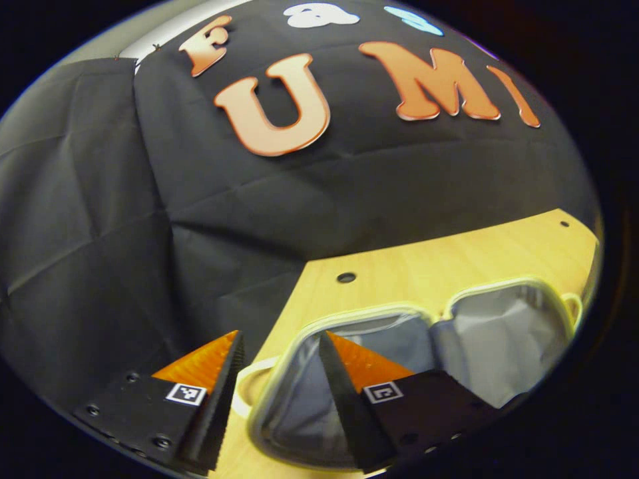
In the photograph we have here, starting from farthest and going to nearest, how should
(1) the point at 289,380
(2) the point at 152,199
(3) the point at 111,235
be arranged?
(2) the point at 152,199
(3) the point at 111,235
(1) the point at 289,380

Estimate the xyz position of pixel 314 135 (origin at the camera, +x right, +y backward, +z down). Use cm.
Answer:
(-0.1, -50.8, -31.9)

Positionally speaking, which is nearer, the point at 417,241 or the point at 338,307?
the point at 338,307

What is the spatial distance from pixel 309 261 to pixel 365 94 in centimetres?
62.3

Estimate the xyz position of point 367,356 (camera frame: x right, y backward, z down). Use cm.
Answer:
(3.1, -10.2, 7.5)

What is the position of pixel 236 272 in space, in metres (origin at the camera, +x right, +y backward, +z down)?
(-0.278, -0.665, 0.128)

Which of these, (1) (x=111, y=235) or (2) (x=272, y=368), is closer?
(2) (x=272, y=368)

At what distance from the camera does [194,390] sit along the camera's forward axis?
0.184 feet

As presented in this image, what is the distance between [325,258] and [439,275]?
0.38m

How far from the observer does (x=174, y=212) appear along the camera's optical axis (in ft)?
1.89

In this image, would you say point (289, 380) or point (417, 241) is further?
point (417, 241)

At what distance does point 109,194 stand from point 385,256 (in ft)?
2.92

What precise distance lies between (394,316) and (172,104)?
34.93 inches

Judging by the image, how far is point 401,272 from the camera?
0.52 meters

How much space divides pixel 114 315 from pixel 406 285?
803 mm

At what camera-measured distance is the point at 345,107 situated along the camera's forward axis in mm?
453

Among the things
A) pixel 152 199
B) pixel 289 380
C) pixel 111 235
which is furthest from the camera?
pixel 152 199

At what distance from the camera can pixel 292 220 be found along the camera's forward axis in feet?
2.15

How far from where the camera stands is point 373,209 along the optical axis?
1.970 ft

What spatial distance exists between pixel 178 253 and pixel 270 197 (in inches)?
15.27

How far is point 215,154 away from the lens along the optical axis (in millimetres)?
550

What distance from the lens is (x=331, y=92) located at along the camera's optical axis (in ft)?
1.42

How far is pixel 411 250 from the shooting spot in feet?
1.98
